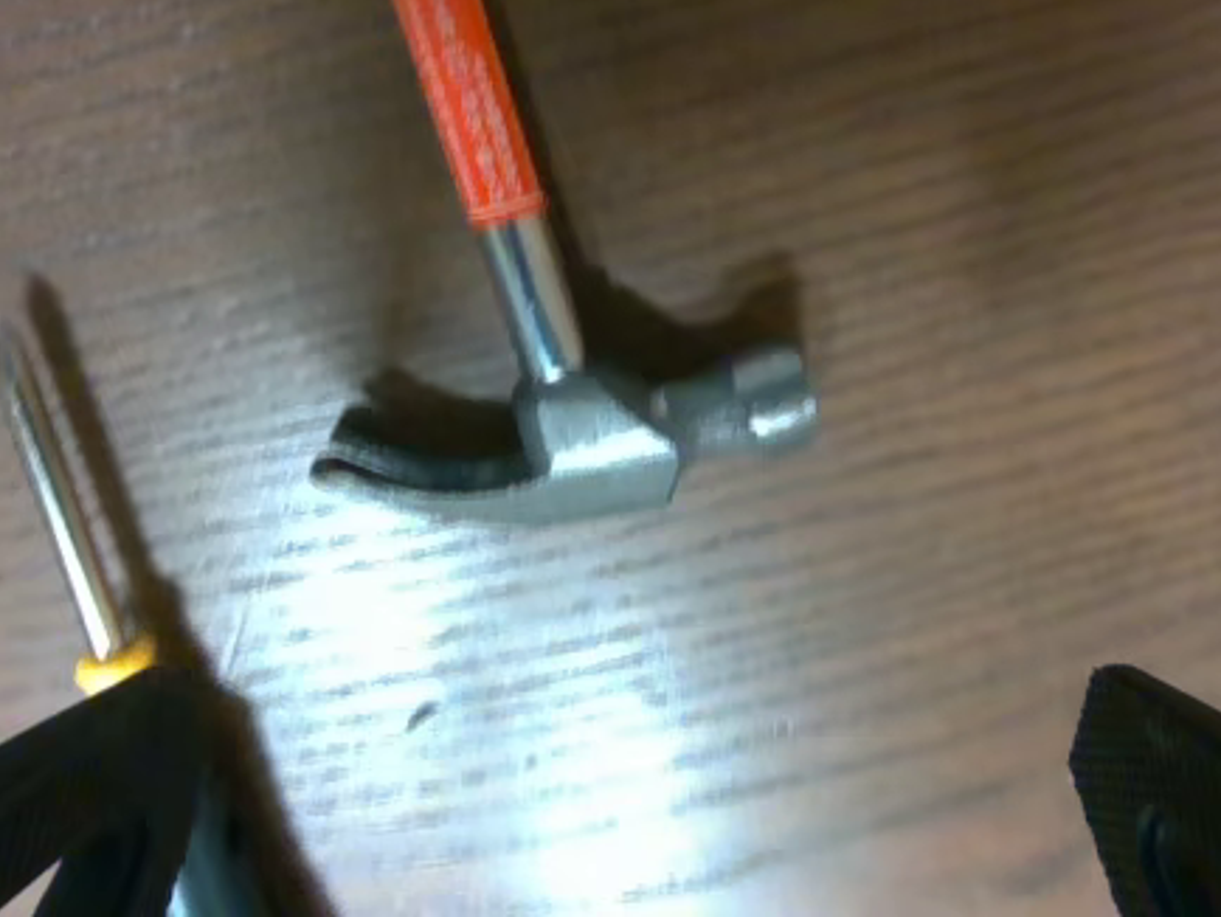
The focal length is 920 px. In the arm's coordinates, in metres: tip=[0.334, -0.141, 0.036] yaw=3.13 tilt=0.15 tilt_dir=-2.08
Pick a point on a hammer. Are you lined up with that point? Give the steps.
Hammer: at (614, 428)
Where the gripper would land: (612, 543)
Offset right in the picture ≈ 0.001 m
Offset up in the picture ≈ 0.023 m
Picture right, in the arm's axes = (cos(yaw), sin(yaw)) = (cos(3.13), sin(3.13)) = (-1.000, 0.012)
Picture up, in the arm's axes = (-sin(yaw), cos(yaw)) = (-0.012, -1.000)
Move = offset right * picture right + offset up * picture up = 0.001 * (-1.000, 0.012) + 0.023 * (-0.012, -1.000) = (-0.001, -0.023) m
Goal = tip + move = (0.334, -0.141) + (-0.001, -0.023) = (0.333, -0.164) m
Length of the move = sqrt((-0.001)^2 + (-0.023)^2) = 0.023 m
Lined up (within 0.02 m)? 0.023 >= 0.02, so no
